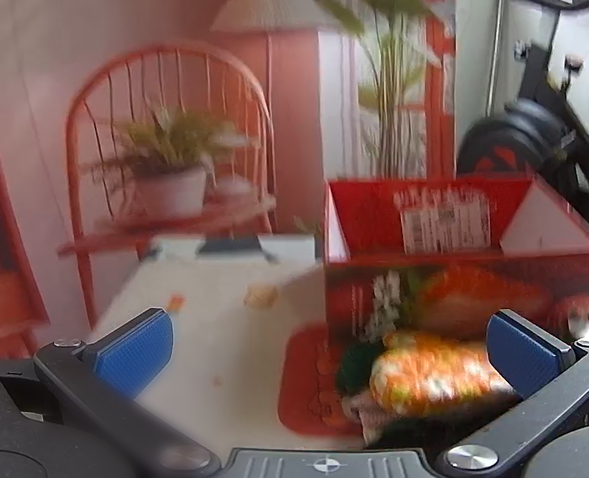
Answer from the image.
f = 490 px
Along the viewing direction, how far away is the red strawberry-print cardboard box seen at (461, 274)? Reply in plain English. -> About 0.460m from the camera.
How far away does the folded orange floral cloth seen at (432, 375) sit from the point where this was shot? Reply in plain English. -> Looks like 0.380m.
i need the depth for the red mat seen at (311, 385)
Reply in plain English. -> Depth: 0.502m.
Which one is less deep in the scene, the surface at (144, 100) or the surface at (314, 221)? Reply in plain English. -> The surface at (144, 100).
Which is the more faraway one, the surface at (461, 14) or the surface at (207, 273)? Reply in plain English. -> The surface at (461, 14), I'd say.
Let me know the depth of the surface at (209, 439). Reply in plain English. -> Looks like 0.439m.
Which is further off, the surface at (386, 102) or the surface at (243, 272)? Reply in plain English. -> The surface at (386, 102) is further away.
